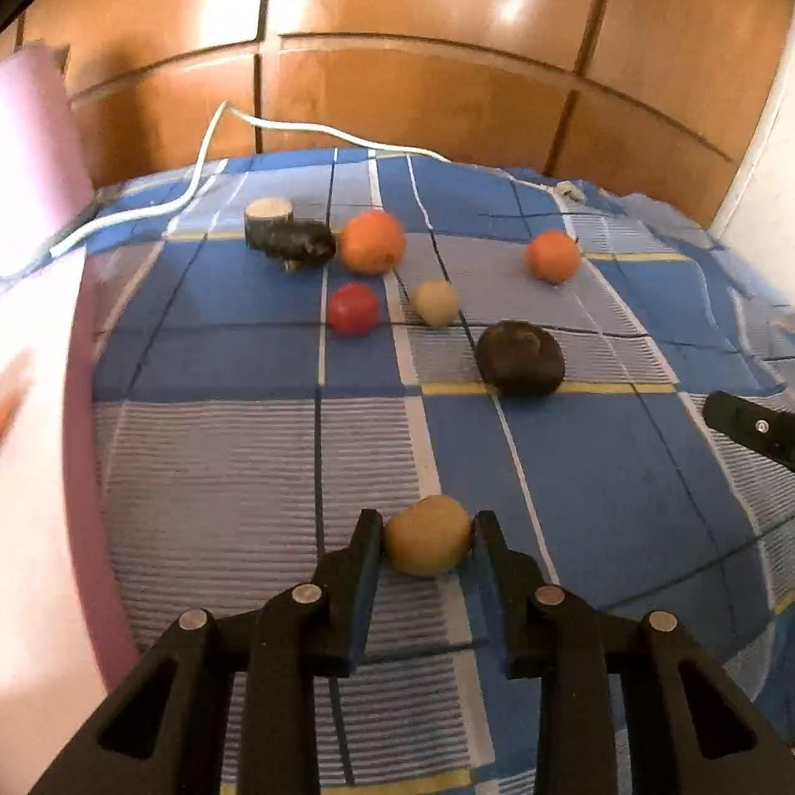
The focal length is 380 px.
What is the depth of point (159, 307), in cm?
17.6
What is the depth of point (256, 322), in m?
0.180
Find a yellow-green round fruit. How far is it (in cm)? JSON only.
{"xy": [426, 538], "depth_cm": 10.4}
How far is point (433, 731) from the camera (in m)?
0.087
